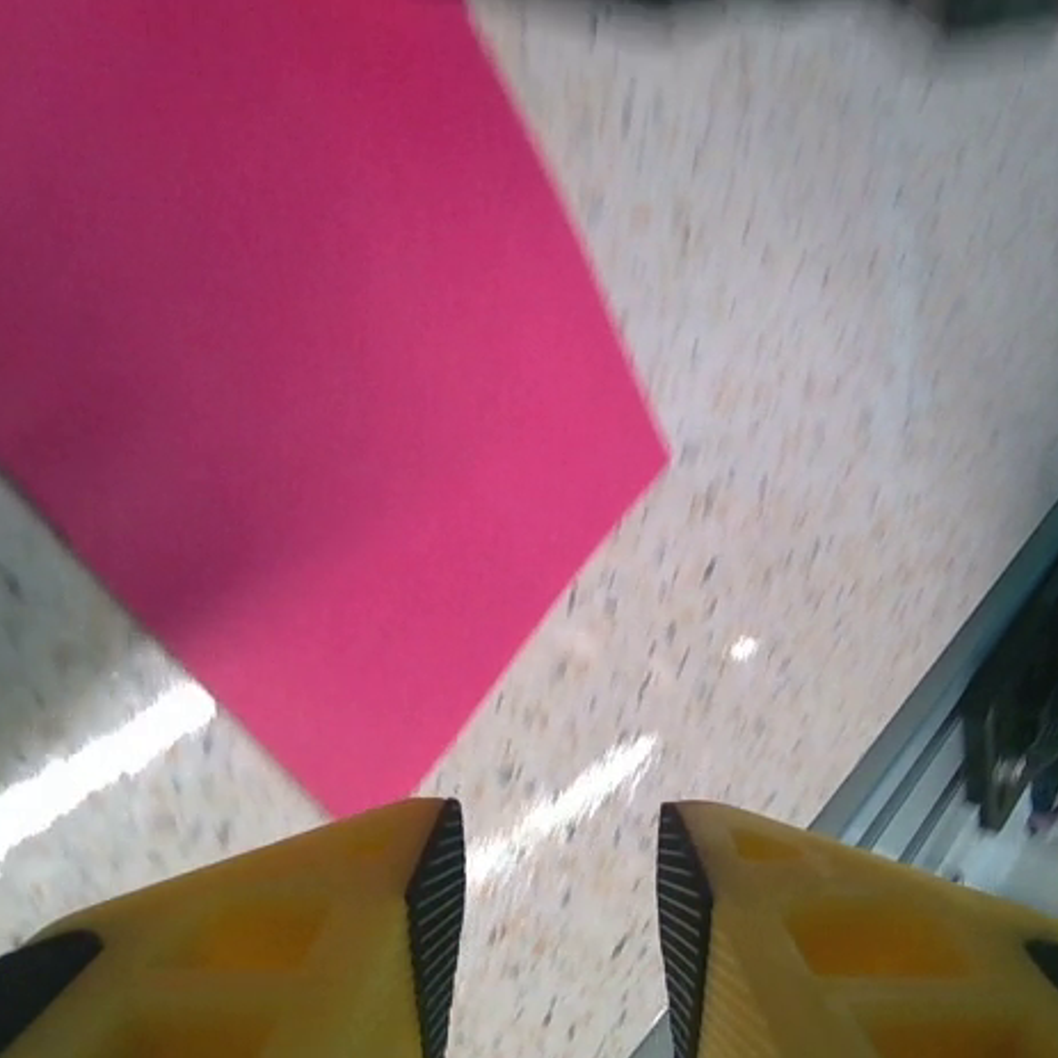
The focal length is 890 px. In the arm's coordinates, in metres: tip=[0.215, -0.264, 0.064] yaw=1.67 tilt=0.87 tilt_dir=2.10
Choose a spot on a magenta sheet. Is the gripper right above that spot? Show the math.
Magenta sheet: pixel (215, 243)
Where the gripper would land: (289, 709)
Gap right in the image ≈ -0.008 m
Gap up in the image ≈ 0.066 m
Image right, in the arm's axes = (cos(yaw), sin(yaw)) = (cos(1.67), sin(1.67)) = (-0.099, 0.995)
Image up, in the arm's axes = (-sin(yaw), cos(yaw)) = (-0.995, -0.099)
Move = gap right × image right + gap up × image up = -0.008 × (-0.099, 0.995) + 0.066 × (-0.995, -0.099) = (-0.065, -0.014) m
Goal = tip + move = (0.215, -0.264) + (-0.065, -0.014) = (0.150, -0.278) m
Distance to move = √((-0.065)² + (-0.014)²) = 0.066 m
Lined up (within 0.02 m)? 0.066 ≥ 0.02, so no
